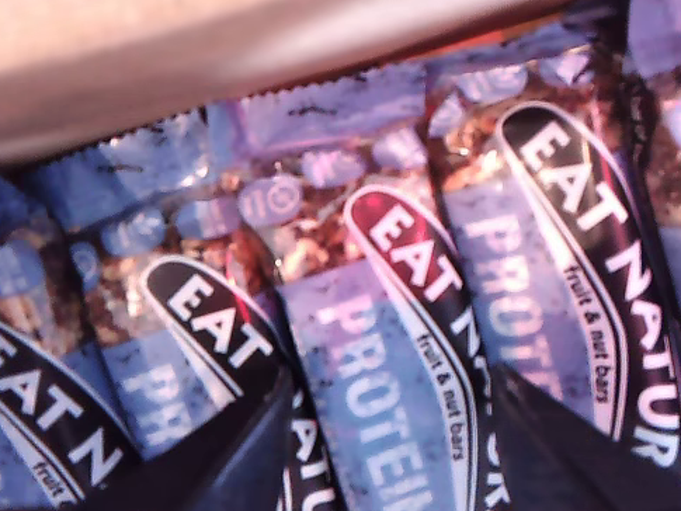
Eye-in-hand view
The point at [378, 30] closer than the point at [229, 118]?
Yep.

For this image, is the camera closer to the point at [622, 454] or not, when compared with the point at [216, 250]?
Yep.

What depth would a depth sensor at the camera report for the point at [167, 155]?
0.124m.

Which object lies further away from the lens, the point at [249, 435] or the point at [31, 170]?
The point at [31, 170].

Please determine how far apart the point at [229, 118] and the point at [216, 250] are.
0.026m.

